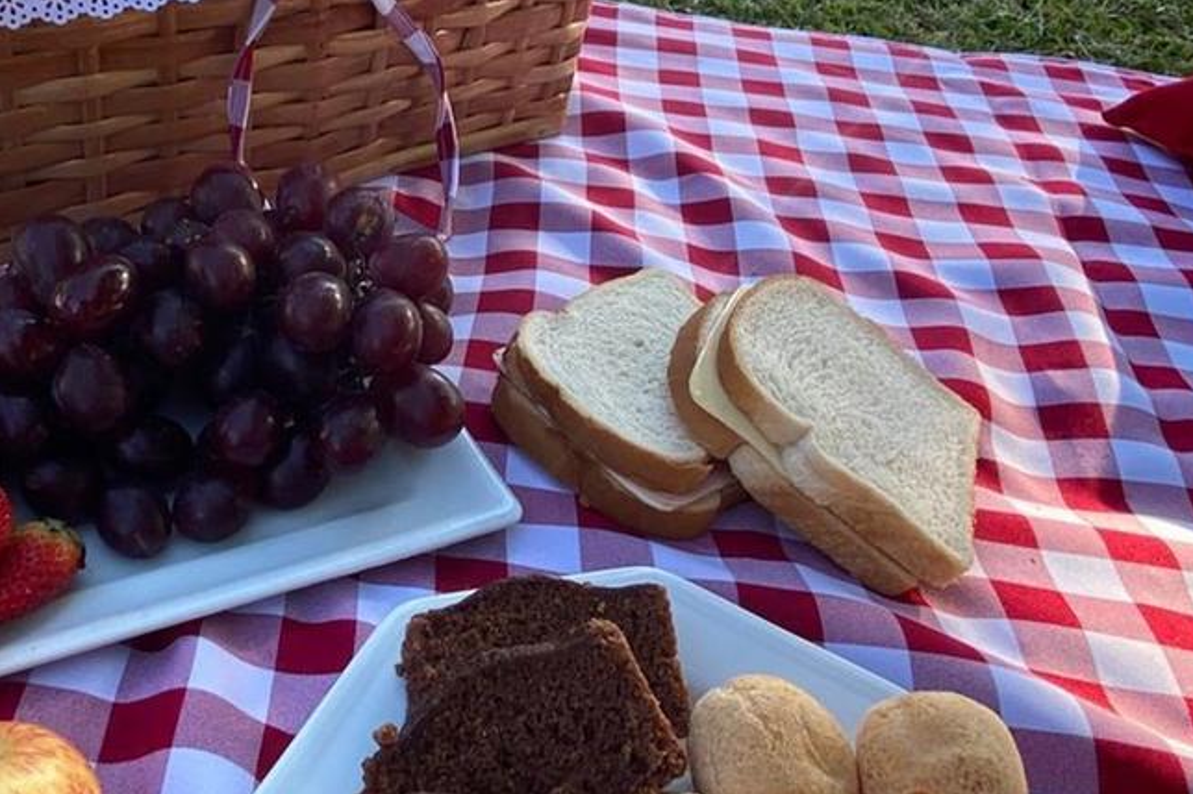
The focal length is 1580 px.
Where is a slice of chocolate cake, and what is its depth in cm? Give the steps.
Location: (536, 728)
Endpoints: (378, 746), (664, 715)
Apparent size = √((664 - 378)² + (746 - 715)²) = 288 px
Real size ≈ 7.6 cm
Depth = focal length × real size / apparent size = 1580 × 7.6 / 288 = 41.7 cm
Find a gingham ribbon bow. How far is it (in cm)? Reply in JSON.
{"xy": [401, 24], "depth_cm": 65.6}
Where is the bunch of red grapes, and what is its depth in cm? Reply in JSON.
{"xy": [162, 356], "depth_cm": 51.2}
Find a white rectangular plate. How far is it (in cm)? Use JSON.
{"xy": [78, 622], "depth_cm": 48.1}
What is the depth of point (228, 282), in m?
0.514
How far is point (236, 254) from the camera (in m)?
0.516
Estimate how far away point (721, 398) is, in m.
0.560
